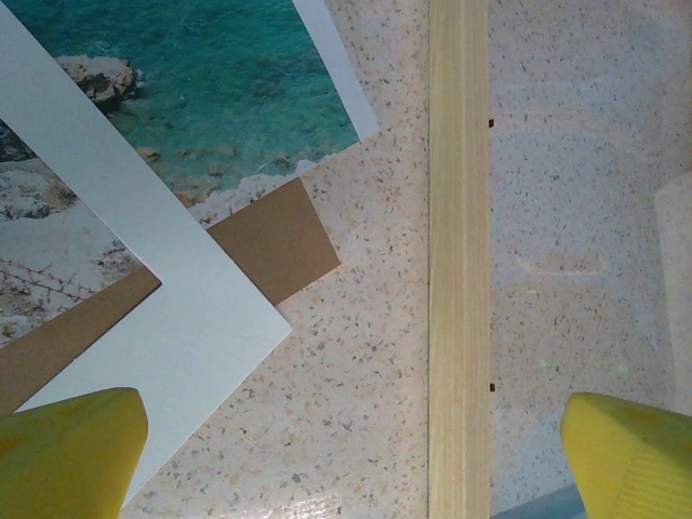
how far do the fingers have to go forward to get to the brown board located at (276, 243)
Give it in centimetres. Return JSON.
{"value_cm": 9.6}
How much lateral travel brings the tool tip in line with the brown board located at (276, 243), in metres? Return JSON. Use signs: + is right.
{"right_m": -0.033}
